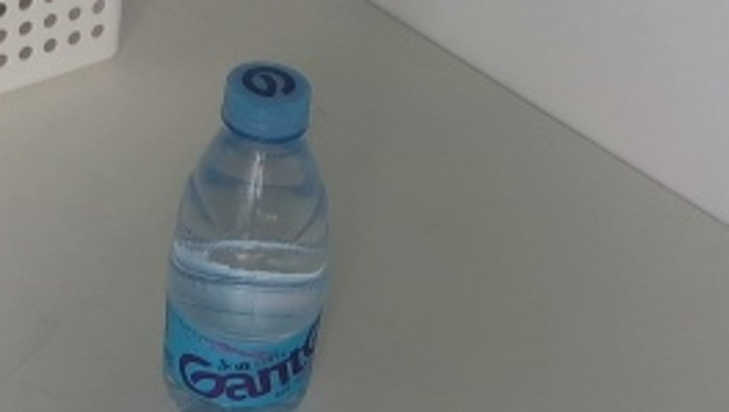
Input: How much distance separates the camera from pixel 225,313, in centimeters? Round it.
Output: ~48 cm
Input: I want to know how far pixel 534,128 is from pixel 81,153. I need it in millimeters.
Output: ~273 mm
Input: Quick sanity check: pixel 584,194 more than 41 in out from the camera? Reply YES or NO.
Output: NO
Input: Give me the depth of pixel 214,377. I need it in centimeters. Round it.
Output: ~50 cm
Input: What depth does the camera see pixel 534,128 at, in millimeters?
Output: ~772 mm
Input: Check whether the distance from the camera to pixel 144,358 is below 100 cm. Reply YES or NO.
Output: YES
